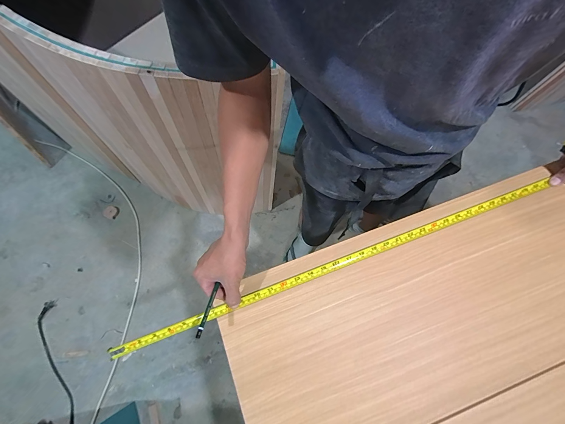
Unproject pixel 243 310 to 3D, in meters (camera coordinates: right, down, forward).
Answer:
(-0.068, 0.170, 0.454)

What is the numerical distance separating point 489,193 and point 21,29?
1068 millimetres

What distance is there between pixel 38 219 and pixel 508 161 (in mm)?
3097

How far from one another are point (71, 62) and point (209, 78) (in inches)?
19.40

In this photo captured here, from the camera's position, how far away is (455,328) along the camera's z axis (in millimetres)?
446

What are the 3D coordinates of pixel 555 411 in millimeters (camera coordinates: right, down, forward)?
(427, 312, 411)

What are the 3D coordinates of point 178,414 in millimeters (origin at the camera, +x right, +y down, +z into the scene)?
(-432, 843, 1093)

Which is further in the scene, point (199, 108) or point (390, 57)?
point (199, 108)

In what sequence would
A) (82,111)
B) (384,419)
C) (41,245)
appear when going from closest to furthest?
(384,419) < (82,111) < (41,245)

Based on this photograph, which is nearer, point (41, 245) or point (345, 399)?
point (345, 399)

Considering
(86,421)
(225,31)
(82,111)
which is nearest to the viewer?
(225,31)

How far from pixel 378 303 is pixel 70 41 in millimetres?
845

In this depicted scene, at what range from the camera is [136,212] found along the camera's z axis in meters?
1.429

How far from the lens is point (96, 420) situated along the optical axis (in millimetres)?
1078

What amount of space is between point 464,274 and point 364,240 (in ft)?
0.620

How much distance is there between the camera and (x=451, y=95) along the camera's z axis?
0.863ft

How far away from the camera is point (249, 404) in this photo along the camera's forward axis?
407 millimetres

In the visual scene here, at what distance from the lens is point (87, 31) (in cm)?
130.9

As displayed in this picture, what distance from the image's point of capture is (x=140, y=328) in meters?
1.227

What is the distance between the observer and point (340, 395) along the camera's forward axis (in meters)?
0.411

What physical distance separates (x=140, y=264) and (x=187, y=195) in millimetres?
447

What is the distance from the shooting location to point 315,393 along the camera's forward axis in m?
0.413
